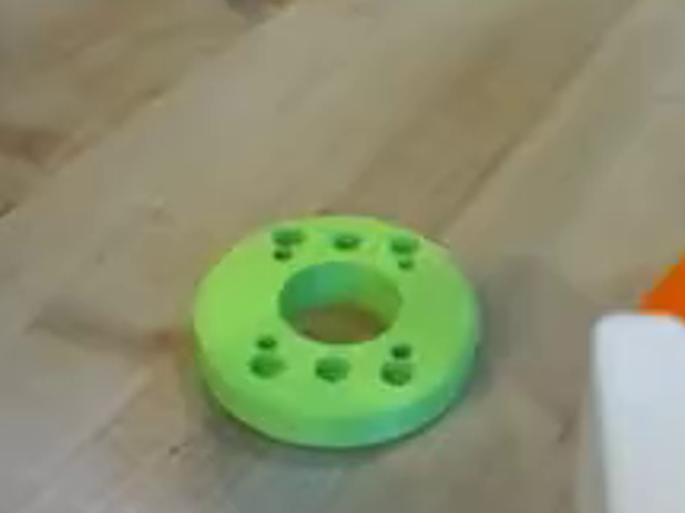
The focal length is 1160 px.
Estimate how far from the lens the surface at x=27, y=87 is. It's roughly 19.2in from the lens.
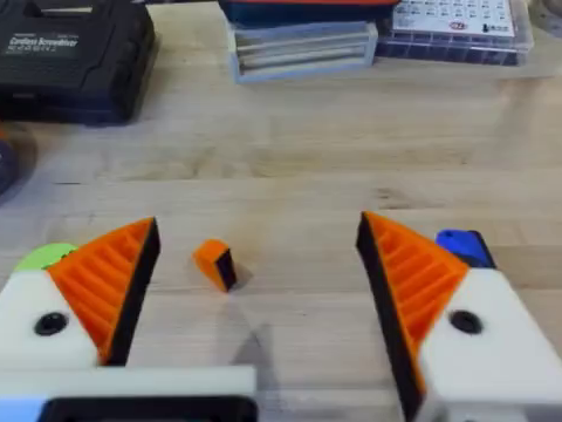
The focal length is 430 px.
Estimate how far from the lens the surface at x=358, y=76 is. It's roughly 22.2in from the lens.
